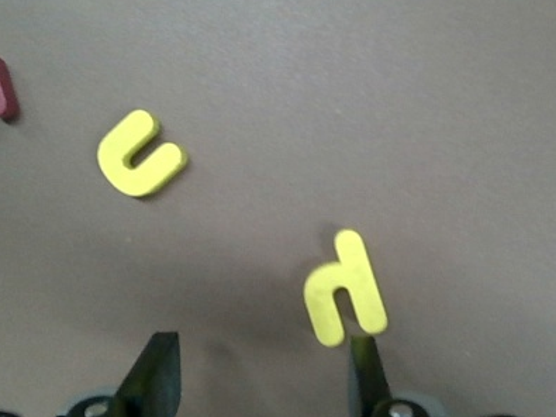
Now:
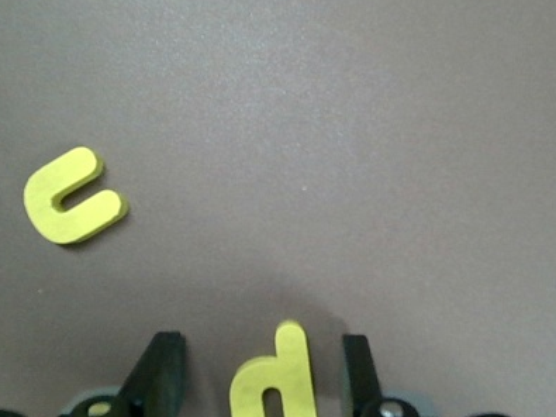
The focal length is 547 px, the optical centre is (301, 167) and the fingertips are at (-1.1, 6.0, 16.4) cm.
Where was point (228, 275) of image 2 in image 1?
[285, 199]
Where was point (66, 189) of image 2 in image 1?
[133, 148]
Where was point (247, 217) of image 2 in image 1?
[291, 146]
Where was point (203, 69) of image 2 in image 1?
[228, 21]
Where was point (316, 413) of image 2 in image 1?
[382, 304]
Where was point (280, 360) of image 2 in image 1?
[343, 263]
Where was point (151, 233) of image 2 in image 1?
[211, 174]
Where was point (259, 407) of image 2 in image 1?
[332, 305]
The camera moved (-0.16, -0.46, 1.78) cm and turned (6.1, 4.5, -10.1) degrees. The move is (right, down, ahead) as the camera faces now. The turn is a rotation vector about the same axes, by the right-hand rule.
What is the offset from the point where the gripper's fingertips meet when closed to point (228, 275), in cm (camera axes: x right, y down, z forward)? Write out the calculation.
Same point in image 1: (285, 199)
Lens distortion: small
Corrected for the turn = (285, 199) rotated by (-6.1, -4.5, 10.1) degrees = (231, 251)
Shift in y = 251 − 275 = -24 px
Pixels from centre = 251 − 167 = 84 px
Depth = (focal length × move down − pixels from centre × move ahead) / shift = (547 × (-0.46) − 84 × 1.78) / (-24) = (-251.62 − 149.52) / (-24) = -401.14 / (-24) = 16.7 cm
Right of the camera = (x − centre x) × depth / focal length = (228 − 301) × 16.7 / 547 = -2.2 cm
Down from the camera = (y − centre y) × depth / focal length = (275 − 167) × 16.7 / 547 = 3.3 cm
Offset = (right, down, depth) − fingertips = (-2.2, 3.3, 16.7) − (-1.1, 6.0, 16.4) = (-1.1, -2.7, 0.3) cm
Between the fingers? no
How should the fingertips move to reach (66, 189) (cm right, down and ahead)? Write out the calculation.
Same point in image 1: (133, 148)
Lens distortion: small
Corrected for the turn = (133, 148) rotated by (-6.1, -4.5, 10.1) degrees = (86, 172)
Shift in x = 86 − 66 = 20 px
Pixels from centre = 86 − 301 = -215 px
Depth = (focal length × move right − pixels from centre × move ahead) / shift = (547 × (-0.16) − (-215) × 1.78) / 20 = (-87.52 − (-382.7)) / 20 = 295.18 / 20 = 14.8 cm
Right of the camera = (x − centre x) × depth / focal length = (66 − 301) × 14.8 / 547 = -6.4 cm
Down from the camera = (y − centre y) × depth / focal length = (189 − 167) × 14.8 / 547 = 0.6 cm
Offset = (right, down, depth) − fingertips = (-6.4, 0.6, 14.8) − (-1.1, 6.0, 16.4) = (-5.3, -5.4, -1.6) cm
Between the fingers? no
